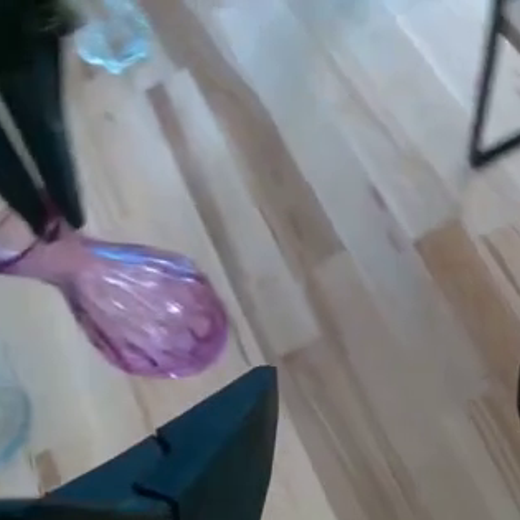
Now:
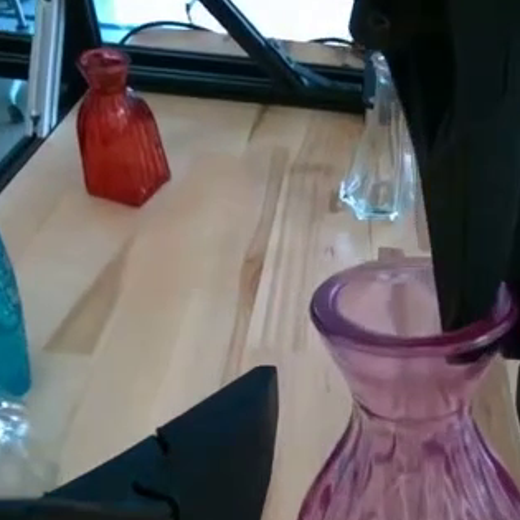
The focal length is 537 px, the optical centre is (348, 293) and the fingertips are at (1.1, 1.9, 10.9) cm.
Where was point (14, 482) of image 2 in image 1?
[0, 417]
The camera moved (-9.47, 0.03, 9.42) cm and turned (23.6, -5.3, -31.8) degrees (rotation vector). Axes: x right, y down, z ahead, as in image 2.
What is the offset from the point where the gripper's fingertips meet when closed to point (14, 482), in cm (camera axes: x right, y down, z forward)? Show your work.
Same point in image 1: (0, 417)
Lens distortion: small
With the camera's turn undone = (0, 417) rotated by (-23.6, 5.3, 31.8) degrees = (-42, 440)
Shift in x = -42 - 14 = -56 px
Pixels from centre = -42 - 348 = -390 px
Depth = (focal length · move right - pixels from centre · move ahead) / shift = (537 · (-9.47) - (-390) · 9.42) / (-56) = (-5085.39 - (-3673.8)) / (-56) = -1411.59 / (-56) = 25.2 cm
Right of the camera ≈ -16.0 cm
Down from the camera ≈ 9.0 cm
From the fingertips = (right, down, depth) - fingertips = (-16.0, 9.0, 25.2) - (1.1, 1.9, 10.9) = (-17.1, 7.1, 14.3) cm
Between the fingers? no
